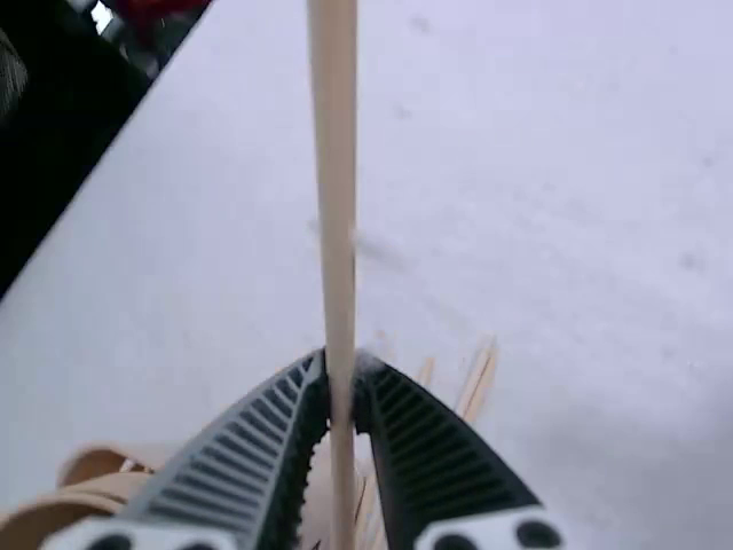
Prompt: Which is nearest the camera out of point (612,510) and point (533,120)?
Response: Point (612,510)

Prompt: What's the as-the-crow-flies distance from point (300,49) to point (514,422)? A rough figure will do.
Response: 28 cm

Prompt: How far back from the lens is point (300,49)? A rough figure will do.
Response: 37 cm

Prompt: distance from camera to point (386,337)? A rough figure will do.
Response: 32 cm

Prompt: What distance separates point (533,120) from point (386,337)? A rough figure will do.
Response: 16 cm

